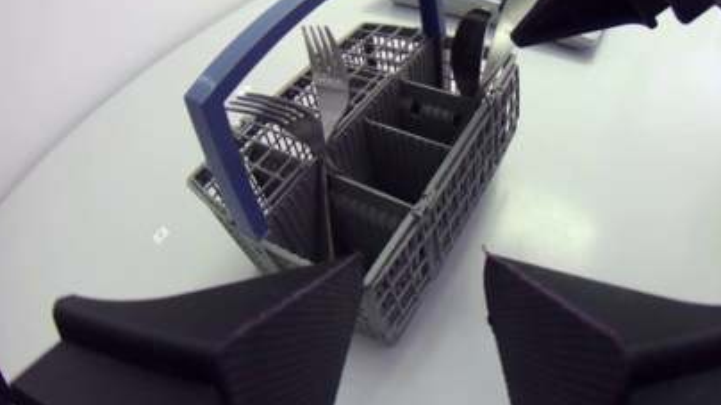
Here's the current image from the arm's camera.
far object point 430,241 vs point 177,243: Point 177,243
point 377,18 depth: 59 centimetres
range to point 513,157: 37 centimetres
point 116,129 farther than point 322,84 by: 30 centimetres
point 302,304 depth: 7 centimetres
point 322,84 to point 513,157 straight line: 22 centimetres
